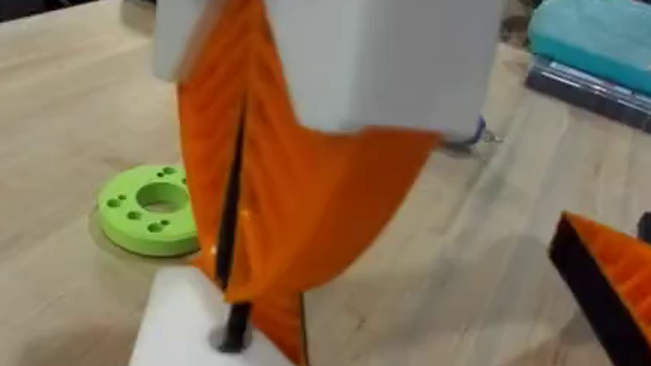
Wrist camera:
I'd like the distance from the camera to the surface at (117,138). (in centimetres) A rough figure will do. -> Approximately 48 centimetres.
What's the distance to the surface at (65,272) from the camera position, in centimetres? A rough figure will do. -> Approximately 34 centimetres.
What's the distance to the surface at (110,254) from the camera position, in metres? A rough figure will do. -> Estimated at 0.37 metres.
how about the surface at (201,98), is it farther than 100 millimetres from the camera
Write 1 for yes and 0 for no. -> 1
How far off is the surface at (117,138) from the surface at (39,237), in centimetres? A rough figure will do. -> roughly 14 centimetres
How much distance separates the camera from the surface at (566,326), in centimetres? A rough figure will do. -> Around 41 centimetres.
